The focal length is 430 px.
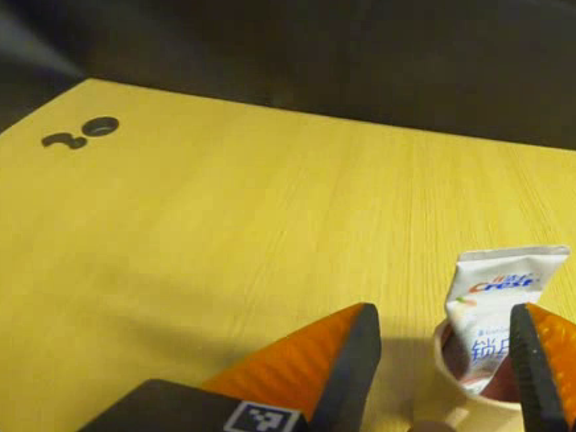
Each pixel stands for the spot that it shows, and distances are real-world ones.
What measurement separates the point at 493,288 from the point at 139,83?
592 mm

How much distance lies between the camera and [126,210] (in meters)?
0.39

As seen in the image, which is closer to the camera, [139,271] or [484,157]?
[139,271]

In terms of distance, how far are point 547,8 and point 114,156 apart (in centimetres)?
52.8

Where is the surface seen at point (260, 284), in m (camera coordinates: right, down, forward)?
(-0.024, 0.061, 0.331)

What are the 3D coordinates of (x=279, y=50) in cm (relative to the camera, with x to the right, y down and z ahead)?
(-2.1, -22.5, 49.1)

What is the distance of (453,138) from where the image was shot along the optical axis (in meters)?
0.51

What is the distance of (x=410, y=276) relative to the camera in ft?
1.10

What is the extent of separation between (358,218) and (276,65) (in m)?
0.26

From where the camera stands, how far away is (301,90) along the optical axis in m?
0.53

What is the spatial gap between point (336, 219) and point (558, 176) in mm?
289

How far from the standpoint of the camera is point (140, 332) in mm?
290

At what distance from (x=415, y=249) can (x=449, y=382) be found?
20.4 centimetres

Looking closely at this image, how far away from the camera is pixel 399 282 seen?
0.33 m

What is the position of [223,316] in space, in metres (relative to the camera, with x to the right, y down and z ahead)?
(-0.052, 0.084, 0.306)

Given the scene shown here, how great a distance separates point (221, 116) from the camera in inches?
21.24

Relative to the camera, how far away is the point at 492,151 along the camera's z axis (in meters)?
0.49

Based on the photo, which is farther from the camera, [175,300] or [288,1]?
[288,1]

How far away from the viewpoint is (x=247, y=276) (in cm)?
33.6

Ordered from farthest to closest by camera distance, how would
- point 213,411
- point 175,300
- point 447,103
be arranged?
point 447,103 > point 175,300 > point 213,411

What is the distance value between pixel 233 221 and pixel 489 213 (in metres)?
0.25

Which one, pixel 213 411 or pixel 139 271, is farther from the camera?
pixel 139 271

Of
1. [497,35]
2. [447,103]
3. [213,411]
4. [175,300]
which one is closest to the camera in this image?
[213,411]
